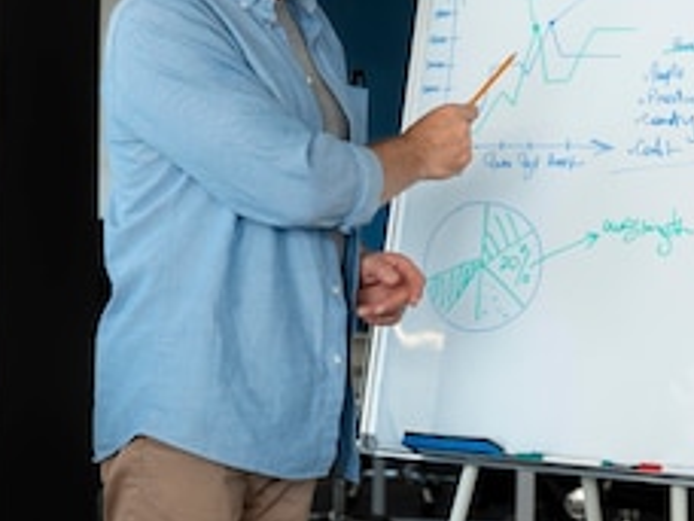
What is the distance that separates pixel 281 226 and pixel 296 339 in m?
0.17

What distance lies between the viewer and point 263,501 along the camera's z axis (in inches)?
116

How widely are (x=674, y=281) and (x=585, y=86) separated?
0.35m

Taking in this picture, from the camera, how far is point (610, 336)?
296cm

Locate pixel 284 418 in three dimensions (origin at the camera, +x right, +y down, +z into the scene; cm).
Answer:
(-9, 23, 287)

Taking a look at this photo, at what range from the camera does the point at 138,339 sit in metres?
2.86

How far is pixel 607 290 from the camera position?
2.98 m

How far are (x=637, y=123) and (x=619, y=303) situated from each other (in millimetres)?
276

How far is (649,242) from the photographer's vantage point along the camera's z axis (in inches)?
116

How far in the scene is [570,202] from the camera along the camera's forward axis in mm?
3035

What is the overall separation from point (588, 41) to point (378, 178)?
48 cm

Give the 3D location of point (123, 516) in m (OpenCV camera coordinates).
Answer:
(-0.33, 0.38, 2.85)

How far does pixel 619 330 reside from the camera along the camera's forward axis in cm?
295

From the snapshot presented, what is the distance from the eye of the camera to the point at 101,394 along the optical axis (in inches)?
114

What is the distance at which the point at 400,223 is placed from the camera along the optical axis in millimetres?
3183

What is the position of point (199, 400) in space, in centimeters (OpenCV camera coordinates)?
(-21, 20, 281)

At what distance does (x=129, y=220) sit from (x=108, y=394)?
10.3 inches
